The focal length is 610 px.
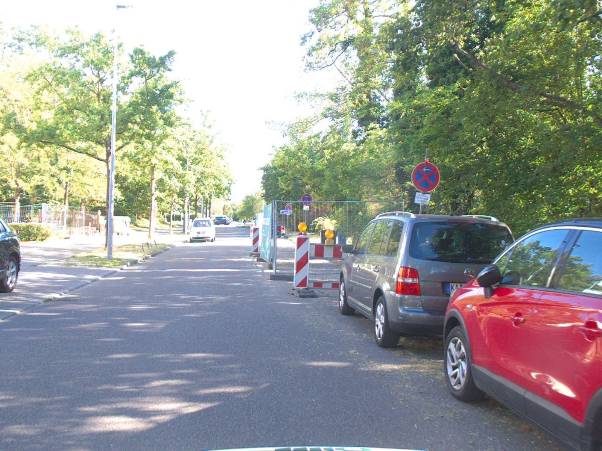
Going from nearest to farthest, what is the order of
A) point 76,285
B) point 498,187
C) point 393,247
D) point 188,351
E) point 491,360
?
point 491,360
point 188,351
point 393,247
point 498,187
point 76,285

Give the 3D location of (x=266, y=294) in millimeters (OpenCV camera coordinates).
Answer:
(-711, 1367, 12703)

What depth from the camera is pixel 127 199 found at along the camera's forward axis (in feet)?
231

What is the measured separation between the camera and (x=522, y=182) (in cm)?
1242

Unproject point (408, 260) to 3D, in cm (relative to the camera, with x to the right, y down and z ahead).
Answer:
(124, 38, 707)

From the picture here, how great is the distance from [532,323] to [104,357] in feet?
15.4

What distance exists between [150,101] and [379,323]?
19684 mm

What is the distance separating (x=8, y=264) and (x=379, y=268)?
7875mm

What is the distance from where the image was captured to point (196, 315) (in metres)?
9.78

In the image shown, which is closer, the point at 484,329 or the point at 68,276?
the point at 484,329

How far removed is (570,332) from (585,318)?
5.1 inches

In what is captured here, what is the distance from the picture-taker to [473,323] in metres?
5.16

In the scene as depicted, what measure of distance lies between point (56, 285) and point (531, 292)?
12219 mm

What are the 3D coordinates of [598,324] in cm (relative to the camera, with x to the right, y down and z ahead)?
(162, 51, 334)

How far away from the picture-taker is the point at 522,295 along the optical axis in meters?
4.36

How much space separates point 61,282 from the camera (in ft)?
47.6

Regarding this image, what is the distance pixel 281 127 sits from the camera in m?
30.6

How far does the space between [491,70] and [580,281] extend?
8353 millimetres

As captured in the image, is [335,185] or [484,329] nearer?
[484,329]

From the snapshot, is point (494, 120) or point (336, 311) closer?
point (336, 311)

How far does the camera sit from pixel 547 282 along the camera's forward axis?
13.4ft

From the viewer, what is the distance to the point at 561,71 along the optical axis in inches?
552

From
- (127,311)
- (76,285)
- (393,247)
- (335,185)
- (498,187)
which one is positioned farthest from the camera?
(335,185)
